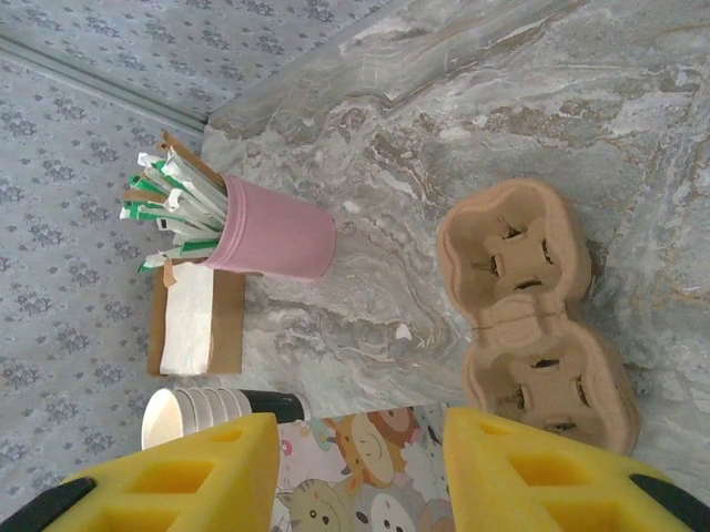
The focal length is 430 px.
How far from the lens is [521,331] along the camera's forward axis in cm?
30.7

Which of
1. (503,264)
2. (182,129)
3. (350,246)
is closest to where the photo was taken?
(503,264)

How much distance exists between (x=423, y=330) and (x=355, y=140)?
0.886ft

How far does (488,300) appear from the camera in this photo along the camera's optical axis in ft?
1.164

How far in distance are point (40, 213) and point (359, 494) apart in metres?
0.739

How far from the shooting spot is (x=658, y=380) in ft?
1.008

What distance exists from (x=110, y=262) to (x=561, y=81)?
2.548ft

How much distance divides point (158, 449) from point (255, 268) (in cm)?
44.5

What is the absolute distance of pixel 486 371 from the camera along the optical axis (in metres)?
0.332

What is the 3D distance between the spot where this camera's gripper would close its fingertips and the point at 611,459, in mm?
47

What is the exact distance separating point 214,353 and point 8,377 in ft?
1.130

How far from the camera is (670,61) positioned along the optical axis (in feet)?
1.097

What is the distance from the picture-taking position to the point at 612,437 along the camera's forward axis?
0.867 feet

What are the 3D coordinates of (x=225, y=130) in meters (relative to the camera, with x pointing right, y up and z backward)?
(-0.251, 0.261, -0.828)

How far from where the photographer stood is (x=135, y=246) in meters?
0.832

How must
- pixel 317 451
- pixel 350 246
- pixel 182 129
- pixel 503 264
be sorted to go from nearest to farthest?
pixel 317 451
pixel 503 264
pixel 350 246
pixel 182 129

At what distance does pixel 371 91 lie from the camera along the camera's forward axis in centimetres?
56.3

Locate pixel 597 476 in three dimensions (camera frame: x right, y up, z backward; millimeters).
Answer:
(35, -30, -62)

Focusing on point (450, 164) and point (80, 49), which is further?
point (80, 49)

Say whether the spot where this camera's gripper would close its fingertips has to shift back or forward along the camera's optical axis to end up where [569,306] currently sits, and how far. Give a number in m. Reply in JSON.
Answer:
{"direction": "forward", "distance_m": 0.206}

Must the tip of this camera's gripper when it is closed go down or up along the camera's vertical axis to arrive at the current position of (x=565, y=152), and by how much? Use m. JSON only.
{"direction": "up", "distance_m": 0.136}

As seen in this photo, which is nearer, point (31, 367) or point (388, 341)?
point (388, 341)

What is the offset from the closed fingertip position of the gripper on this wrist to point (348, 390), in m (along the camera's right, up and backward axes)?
(-0.010, -0.110, -0.413)

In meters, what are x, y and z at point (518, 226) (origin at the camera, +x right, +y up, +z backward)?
(0.134, 0.033, -0.358)

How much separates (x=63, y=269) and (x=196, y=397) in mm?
471

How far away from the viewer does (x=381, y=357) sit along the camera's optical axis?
1.580ft

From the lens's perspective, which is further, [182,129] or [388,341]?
[182,129]
